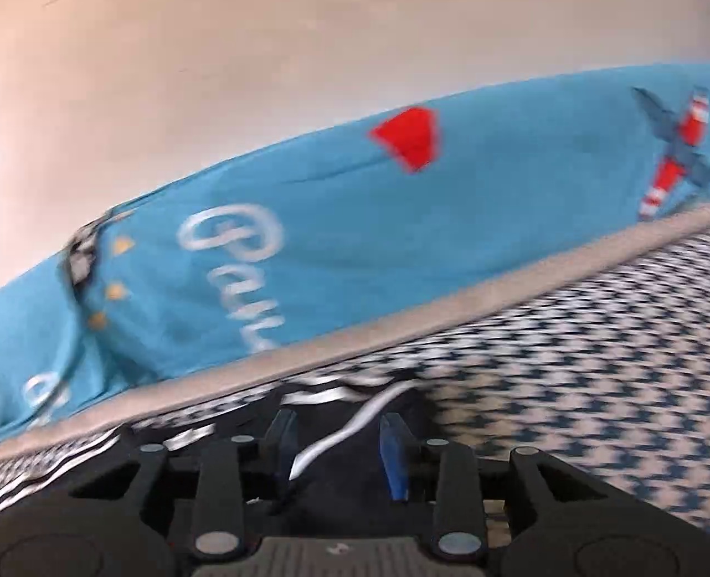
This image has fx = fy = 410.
Query: Tell me the distance from the viewpoint to the spot at x=556, y=395. Use a full sentence.
Result: The distance between the lens and the spot at x=556, y=395 is 0.23 m.
Query: What's the depth of the spot at x=464, y=474 in this frame? Use a full sentence.
Result: From where the picture was taken, the spot at x=464, y=474 is about 0.08 m away.
Query: What is the depth value of the spot at x=642, y=348? Use a full sentence.
Result: The spot at x=642, y=348 has a depth from the camera of 0.24 m.
Query: Work out how far the spot at x=509, y=330 is from the camera's viewpoint. Use a full sentence.
Result: The distance from the camera to the spot at x=509, y=330 is 0.30 m.
Query: Compared to the spot at x=543, y=331, how much farther from the lens is the spot at x=294, y=163? Use a full sentence.
Result: Subtracting the depth of the spot at x=543, y=331 from that of the spot at x=294, y=163 gives 0.05 m.
Query: Camera-to-spot at x=627, y=327 range? Use a full sentence.
Result: From where the picture was taken, the spot at x=627, y=327 is about 0.26 m away.
